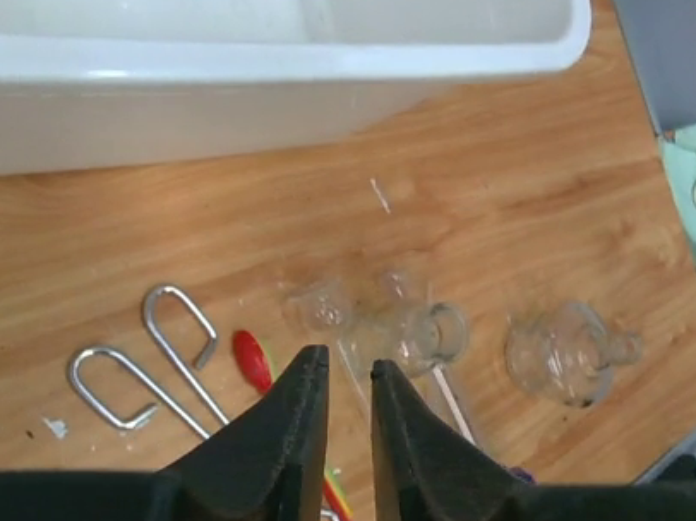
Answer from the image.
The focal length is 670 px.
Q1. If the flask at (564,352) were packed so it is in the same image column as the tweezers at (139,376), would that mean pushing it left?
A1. yes

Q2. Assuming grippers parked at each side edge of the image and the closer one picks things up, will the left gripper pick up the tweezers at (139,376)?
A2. yes

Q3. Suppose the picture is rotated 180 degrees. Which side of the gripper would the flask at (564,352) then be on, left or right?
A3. left

